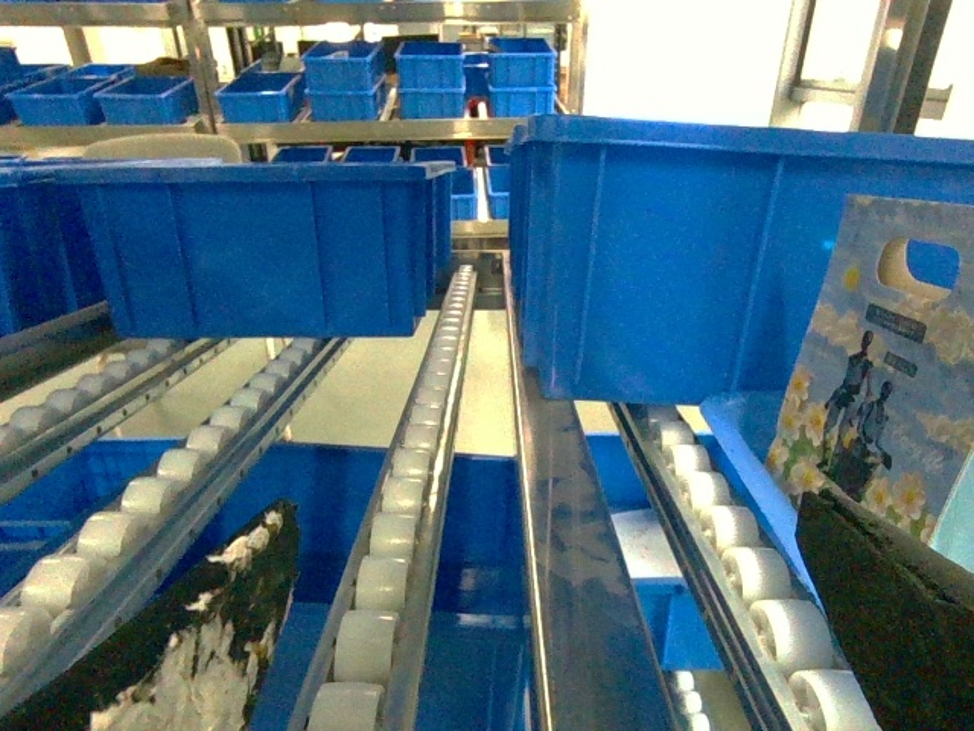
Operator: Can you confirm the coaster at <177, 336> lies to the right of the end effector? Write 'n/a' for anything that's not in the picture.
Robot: n/a
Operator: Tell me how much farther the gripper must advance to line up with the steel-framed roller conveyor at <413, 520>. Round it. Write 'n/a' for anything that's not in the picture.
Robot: About 17cm.
